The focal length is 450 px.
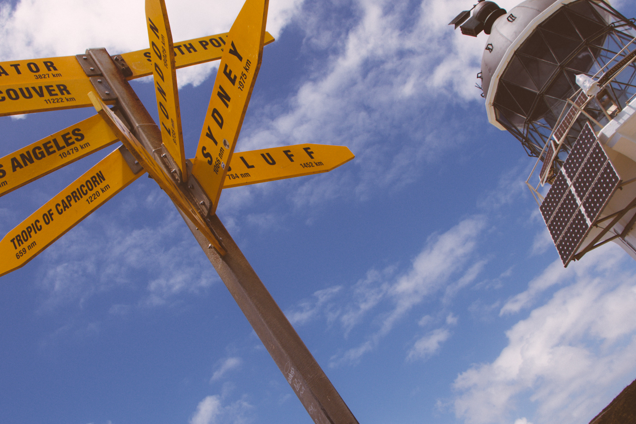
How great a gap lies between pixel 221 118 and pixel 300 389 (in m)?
2.21

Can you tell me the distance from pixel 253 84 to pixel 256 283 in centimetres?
163

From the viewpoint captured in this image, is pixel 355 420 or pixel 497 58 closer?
pixel 355 420

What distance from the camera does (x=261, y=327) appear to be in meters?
3.57

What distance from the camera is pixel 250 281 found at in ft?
12.3

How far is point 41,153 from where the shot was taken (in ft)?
14.7

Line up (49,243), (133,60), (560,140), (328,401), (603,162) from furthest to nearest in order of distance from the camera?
(560,140) > (603,162) > (133,60) > (49,243) > (328,401)

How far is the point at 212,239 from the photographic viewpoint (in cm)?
374

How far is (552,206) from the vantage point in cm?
1609

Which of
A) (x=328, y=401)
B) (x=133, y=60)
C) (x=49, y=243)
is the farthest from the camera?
(x=133, y=60)

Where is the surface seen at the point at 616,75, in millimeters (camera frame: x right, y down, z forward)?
(9071, -4168, 14091)

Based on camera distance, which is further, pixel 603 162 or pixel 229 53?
pixel 603 162

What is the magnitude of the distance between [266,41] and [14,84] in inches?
123

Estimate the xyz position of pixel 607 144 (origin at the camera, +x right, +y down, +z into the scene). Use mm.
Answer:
(8533, -1990, 13636)

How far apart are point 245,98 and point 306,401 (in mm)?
2313

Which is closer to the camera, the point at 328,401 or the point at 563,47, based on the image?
the point at 328,401

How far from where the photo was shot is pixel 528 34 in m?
16.9

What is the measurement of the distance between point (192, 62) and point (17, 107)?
2.05 m

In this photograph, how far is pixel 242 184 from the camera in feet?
14.4

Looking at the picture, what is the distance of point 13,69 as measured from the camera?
4.56 m

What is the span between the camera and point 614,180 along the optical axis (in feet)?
41.7

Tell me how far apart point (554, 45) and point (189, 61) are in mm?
15488

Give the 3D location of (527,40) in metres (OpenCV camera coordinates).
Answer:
(7.75, -6.37, 17.00)
